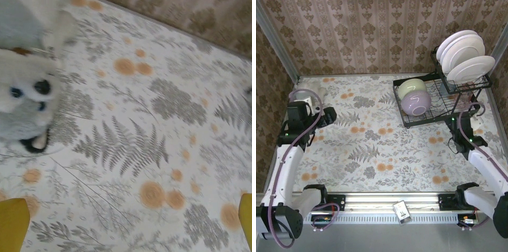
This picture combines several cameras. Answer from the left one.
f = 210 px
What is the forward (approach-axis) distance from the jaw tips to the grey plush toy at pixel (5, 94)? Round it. Still 15 cm.
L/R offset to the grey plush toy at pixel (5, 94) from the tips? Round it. Roughly 14 cm left for the grey plush toy at pixel (5, 94).
